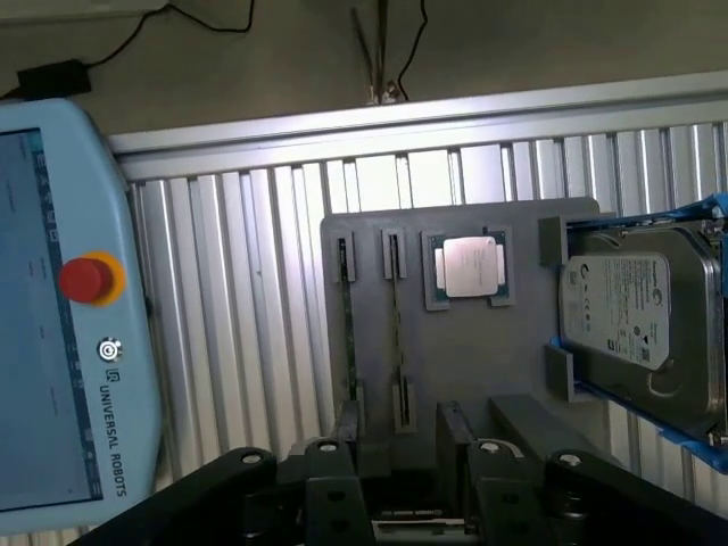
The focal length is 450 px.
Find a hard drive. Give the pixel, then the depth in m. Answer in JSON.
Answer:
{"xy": [637, 313], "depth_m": 0.234}

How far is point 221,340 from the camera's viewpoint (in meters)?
0.342

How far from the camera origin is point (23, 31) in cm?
115.7

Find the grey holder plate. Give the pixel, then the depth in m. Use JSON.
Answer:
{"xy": [512, 341], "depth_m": 0.333}

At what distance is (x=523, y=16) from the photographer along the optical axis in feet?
3.650

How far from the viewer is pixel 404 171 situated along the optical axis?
338mm

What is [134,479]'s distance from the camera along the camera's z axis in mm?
307

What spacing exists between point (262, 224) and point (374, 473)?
0.195 m

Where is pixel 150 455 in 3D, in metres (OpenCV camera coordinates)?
(-0.148, 0.123, 0.309)

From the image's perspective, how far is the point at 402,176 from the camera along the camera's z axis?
0.338m

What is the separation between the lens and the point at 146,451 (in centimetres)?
30.6

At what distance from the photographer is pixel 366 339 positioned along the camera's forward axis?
1.094ft

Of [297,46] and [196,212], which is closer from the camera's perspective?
[196,212]

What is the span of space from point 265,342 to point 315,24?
106.6 centimetres

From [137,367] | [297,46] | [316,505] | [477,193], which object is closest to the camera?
[316,505]

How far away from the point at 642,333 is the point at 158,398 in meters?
0.304

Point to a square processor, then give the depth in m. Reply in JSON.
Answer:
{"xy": [472, 264], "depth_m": 0.317}

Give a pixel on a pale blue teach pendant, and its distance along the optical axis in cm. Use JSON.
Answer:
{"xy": [58, 341], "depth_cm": 30.8}

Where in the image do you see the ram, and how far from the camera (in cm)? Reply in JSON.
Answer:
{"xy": [396, 324], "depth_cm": 33.1}

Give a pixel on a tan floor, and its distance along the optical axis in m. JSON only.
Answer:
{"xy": [226, 68], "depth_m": 1.151}

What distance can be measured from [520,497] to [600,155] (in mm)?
321

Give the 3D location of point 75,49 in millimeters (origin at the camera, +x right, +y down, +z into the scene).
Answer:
(-753, -599, 1159)

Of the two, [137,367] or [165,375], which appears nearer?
[137,367]
